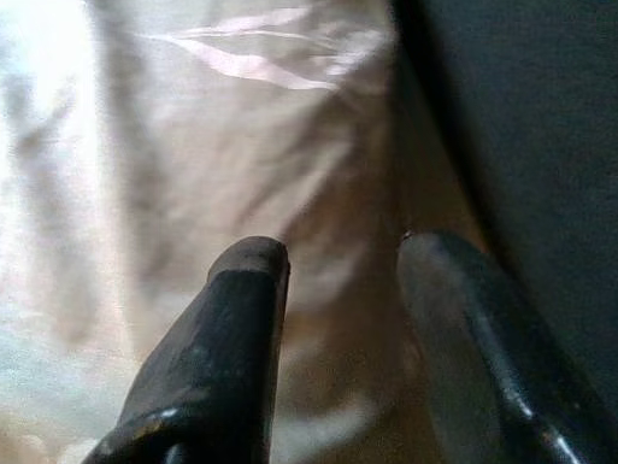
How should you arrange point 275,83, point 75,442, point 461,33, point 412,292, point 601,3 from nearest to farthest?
point 412,292 → point 75,442 → point 601,3 → point 275,83 → point 461,33

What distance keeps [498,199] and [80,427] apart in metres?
0.254

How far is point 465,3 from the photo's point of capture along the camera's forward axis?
0.968ft

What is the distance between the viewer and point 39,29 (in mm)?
264

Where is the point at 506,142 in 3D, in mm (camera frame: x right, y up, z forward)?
(116, 53, 280)

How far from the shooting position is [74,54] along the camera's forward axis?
252 mm

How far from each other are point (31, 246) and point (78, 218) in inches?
0.81

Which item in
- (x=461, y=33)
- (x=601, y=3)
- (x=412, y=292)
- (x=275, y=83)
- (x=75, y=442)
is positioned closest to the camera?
(x=412, y=292)

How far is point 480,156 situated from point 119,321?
0.785 ft

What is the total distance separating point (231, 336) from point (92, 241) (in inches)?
6.07

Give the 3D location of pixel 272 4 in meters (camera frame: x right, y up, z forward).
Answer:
(-0.020, 0.127, 0.269)

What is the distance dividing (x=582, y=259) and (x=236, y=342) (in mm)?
226

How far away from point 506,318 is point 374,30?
0.249m

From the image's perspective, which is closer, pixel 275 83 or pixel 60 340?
pixel 60 340

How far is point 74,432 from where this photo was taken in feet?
0.521

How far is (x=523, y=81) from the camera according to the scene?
0.254 m

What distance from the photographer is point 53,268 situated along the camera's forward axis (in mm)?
192

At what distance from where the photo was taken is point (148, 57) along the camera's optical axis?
0.824 ft

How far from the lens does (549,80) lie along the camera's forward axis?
0.234 meters

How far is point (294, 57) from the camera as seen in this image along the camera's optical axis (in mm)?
251

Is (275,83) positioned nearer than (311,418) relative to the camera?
No

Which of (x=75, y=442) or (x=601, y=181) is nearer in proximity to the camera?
(x=75, y=442)

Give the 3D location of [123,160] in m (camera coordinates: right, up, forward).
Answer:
(-0.082, 0.032, 0.217)
